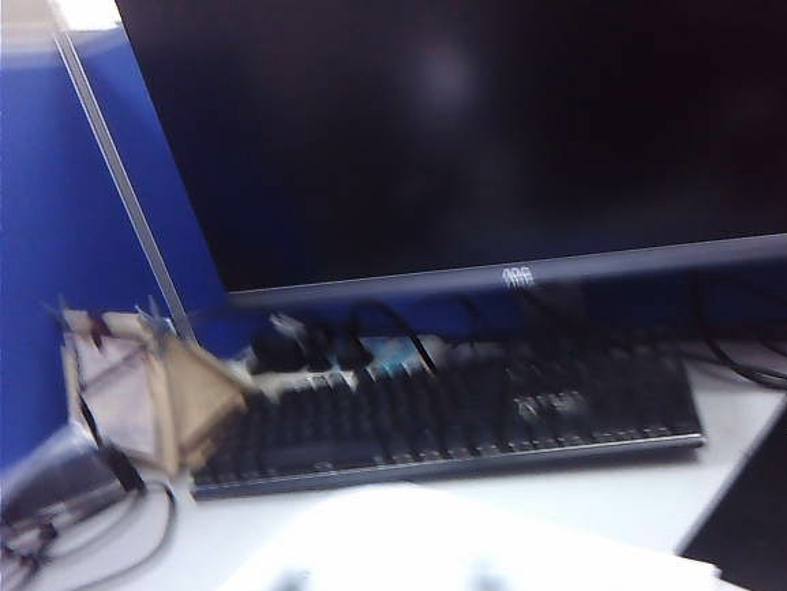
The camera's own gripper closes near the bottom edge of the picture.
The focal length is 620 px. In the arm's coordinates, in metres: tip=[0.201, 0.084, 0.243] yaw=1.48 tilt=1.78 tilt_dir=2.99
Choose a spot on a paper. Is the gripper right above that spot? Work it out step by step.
Paper: pixel (452, 545)
Going straight down, the gripper lands: below the image
Gap right in the image ≈ -0.043 m
Gap up in the image ≈ 0.283 m
Image right, in the arm's axes = (cos(yaw), sin(yaw)) = (cos(1.48), sin(1.48)) = (0.091, 0.996)
Image up, in the arm's axes = (-sin(yaw), cos(yaw)) = (-0.996, 0.091)
Move = gap right × image right + gap up × image up = -0.043 × (0.091, 0.996) + 0.283 × (-0.996, 0.091) = (-0.286, -0.017) m
Goal = tip + move = (0.201, 0.084) + (-0.286, -0.017) = (-0.085, 0.067) m
Distance to move = √((-0.286)² + (-0.017)²) = 0.287 m
Lined up (within 0.02 m)? 0.287 ≥ 0.02, so no
